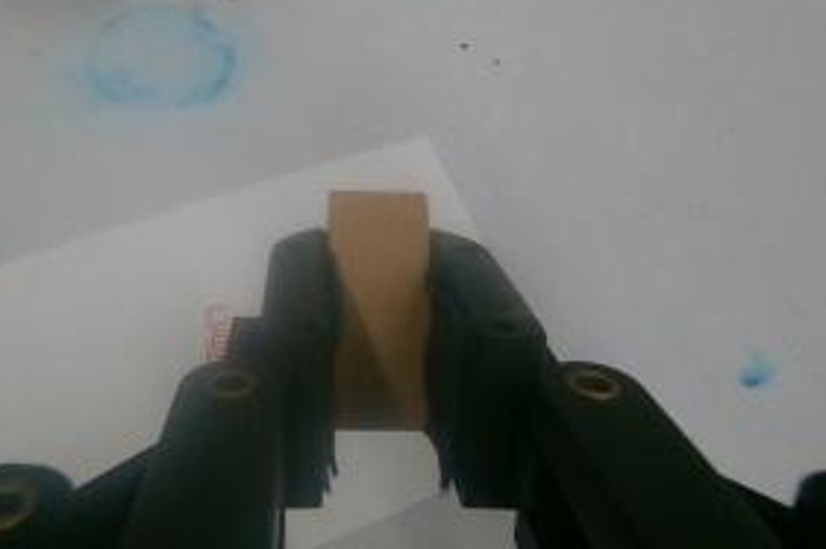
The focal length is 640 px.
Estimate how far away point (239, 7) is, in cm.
22.6
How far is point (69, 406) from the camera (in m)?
0.17
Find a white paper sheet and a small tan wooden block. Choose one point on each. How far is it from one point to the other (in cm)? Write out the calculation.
White paper sheet: at (83, 321), depth ≈ 17.6 cm
Small tan wooden block: at (377, 221), depth ≈ 10.7 cm
Offset in the image plane ≈ 7.8 cm
Depth offset = 17.6 - 10.7 = 6.9 cm
Straight-line distance = sqrt(offset in the image plane^2 + depth offset^2) = sqrt(7.8^2 + 6.9^2) = 10.4 cm
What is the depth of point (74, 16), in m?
0.22
